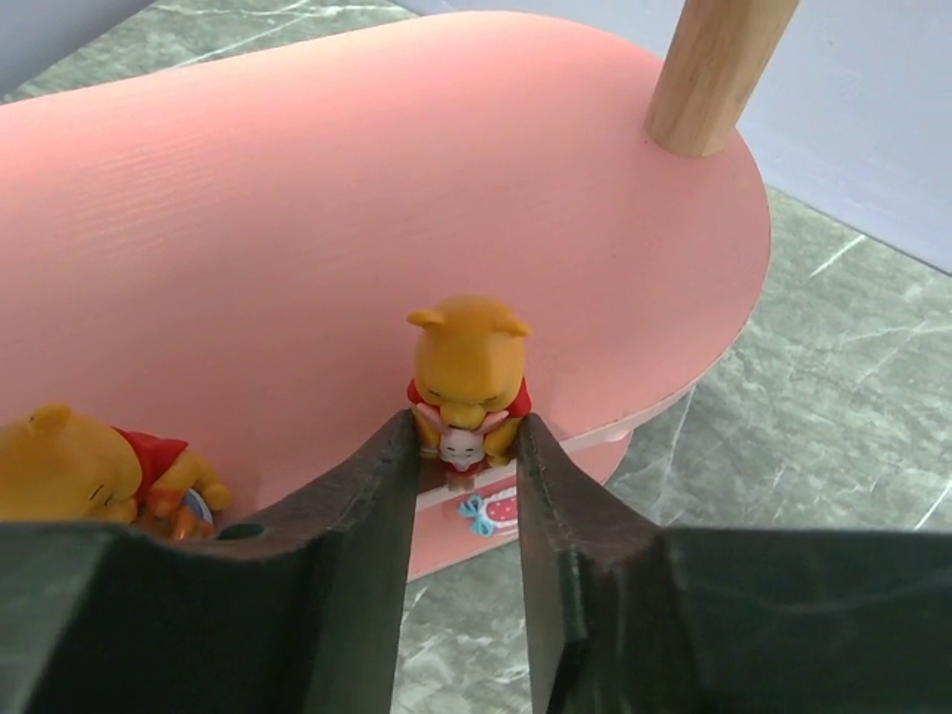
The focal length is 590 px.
The red shirt seen at [519, 402], left or right of the fingertips, and how much, in mm? -> right by 13 millimeters
